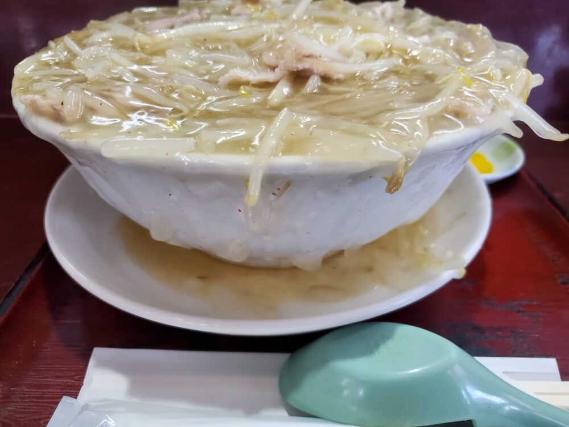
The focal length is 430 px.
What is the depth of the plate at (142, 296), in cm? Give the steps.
Endpoints: (45, 238), (487, 235)
True size ~ 26.3 cm
Size in pixels = sqrt((487 - 45)**2 + (238 - 235)**2) = 442 px
Distance = focal length * true size / size in pixels = 430 * 26.3 / 442 = 25.6 cm
